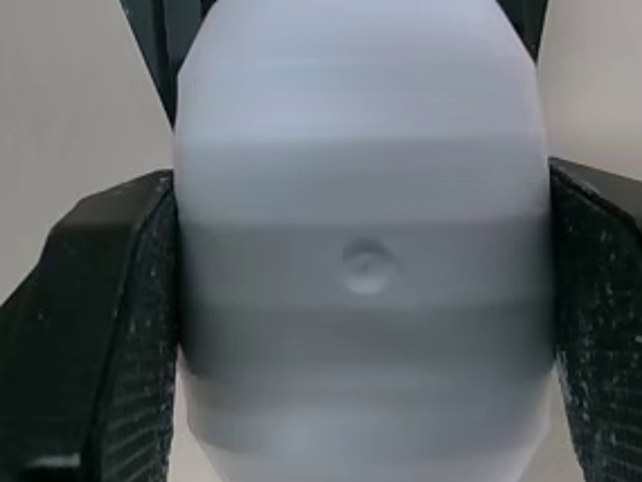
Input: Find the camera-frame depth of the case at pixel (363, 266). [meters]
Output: Approximately 0.086 m.
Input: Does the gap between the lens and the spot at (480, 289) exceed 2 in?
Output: yes
